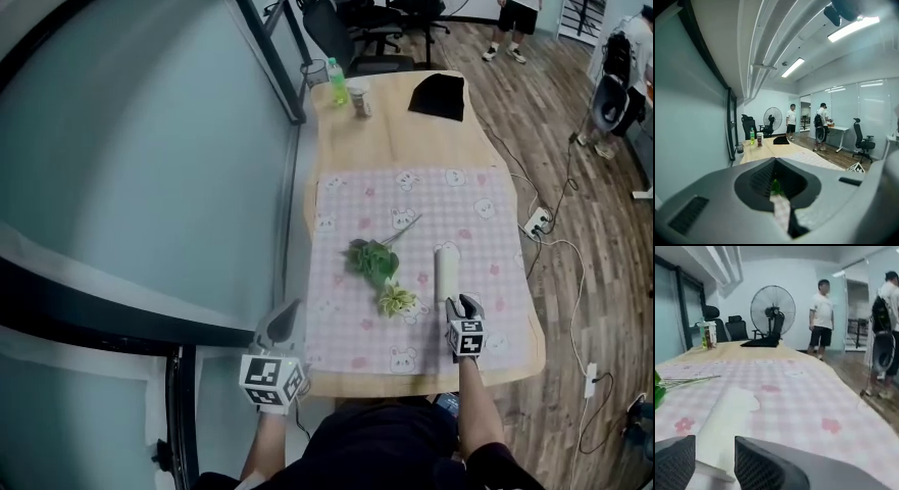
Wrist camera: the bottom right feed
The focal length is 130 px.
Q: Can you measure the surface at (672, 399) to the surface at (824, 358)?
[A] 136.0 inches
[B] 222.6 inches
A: A
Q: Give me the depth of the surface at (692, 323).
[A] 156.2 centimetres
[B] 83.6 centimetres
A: A
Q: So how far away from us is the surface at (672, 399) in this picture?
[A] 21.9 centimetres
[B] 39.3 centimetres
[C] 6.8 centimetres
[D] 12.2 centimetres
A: A
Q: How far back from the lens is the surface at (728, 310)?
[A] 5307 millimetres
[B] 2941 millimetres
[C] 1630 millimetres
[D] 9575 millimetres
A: B
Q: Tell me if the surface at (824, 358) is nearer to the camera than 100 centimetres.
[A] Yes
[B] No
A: B
